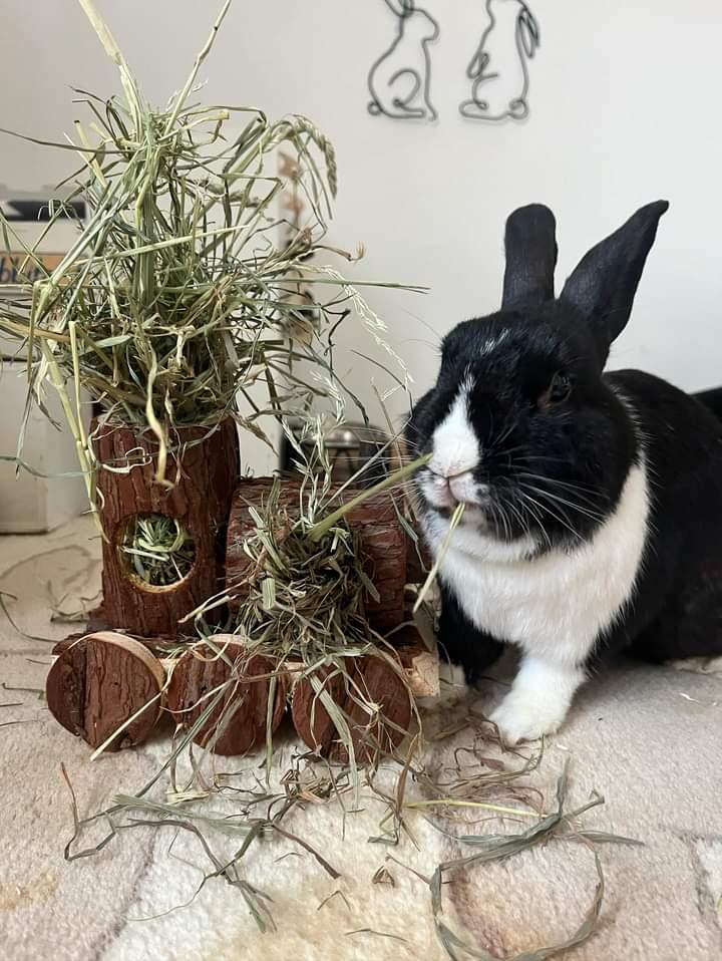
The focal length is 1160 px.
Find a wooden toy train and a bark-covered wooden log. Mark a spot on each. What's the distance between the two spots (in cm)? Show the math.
Wooden toy train: at (188, 671), depth: about 52.7 cm
Bark-covered wooden log: at (179, 503), depth: about 53.2 cm
Gap across the image: about 7.6 cm
Depth gap = 53.2 - 52.7 = 0.5 cm
Distance = sqrt(gap across the image^2 + depth gap^2) = sqrt(7.6^2 + 0.5^2) = 7.6 cm
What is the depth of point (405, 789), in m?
0.525
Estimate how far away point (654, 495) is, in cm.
58.6
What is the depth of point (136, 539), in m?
0.541
